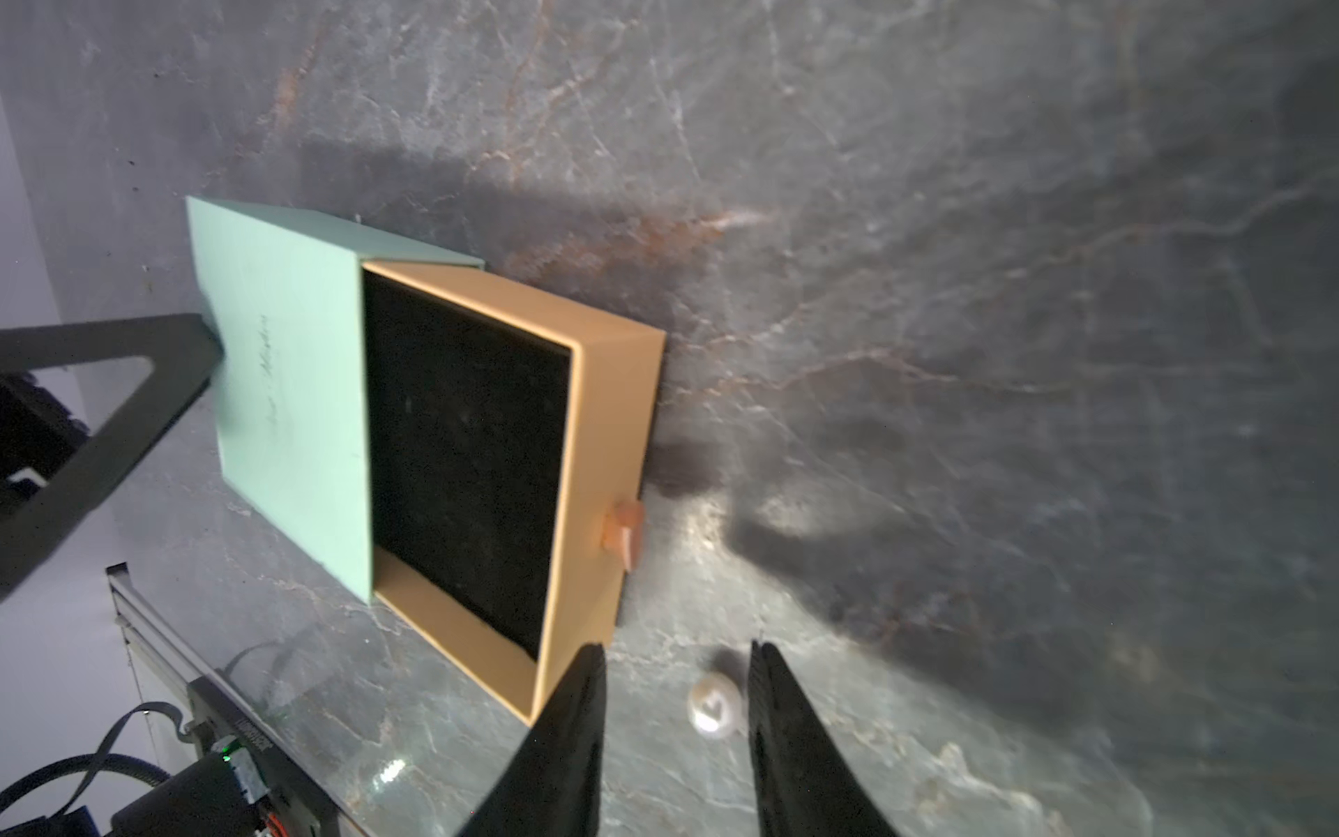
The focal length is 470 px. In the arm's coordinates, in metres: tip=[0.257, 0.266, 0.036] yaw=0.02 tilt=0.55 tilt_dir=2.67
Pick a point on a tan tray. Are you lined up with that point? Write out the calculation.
Tan tray: at (608, 406)
Spot straight below the gripper: (724, 605)
Error right in the image ≈ -0.018 m
Error up in the image ≈ 0.049 m
Image right, in the arm's axes = (cos(yaw), sin(yaw)) = (cos(0.02), sin(0.02)) = (1.000, 0.020)
Image up, in the arm's axes = (-sin(yaw), cos(yaw)) = (-0.020, 1.000)
Move = error right * image right + error up * image up = -0.018 * (1.000, 0.020) + 0.049 * (-0.020, 1.000) = (-0.019, 0.049) m
Target = tip + move = (0.257, 0.266) + (-0.019, 0.049) = (0.238, 0.315) m
Distance to move = sqrt((-0.019)^2 + 0.049^2) = 0.053 m
Lined up (within 0.02 m)? 0.053 >= 0.02, so no
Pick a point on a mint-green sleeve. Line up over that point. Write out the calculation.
Mint-green sleeve: at (291, 378)
Spot straight below the gripper: (724, 605)
Error right in the image ≈ -0.112 m
Error up in the image ≈ 0.049 m
Image right, in the arm's axes = (cos(yaw), sin(yaw)) = (cos(0.02), sin(0.02)) = (1.000, 0.020)
Image up, in the arm's axes = (-sin(yaw), cos(yaw)) = (-0.020, 1.000)
Move = error right * image right + error up * image up = -0.112 * (1.000, 0.020) + 0.049 * (-0.020, 1.000) = (-0.113, 0.047) m
Target = tip + move = (0.257, 0.266) + (-0.113, 0.047) = (0.144, 0.313) m
Distance to move = sqrt((-0.113)^2 + 0.047^2) = 0.122 m
Already lined up (within 0.02 m)? 0.122 >= 0.02, so no
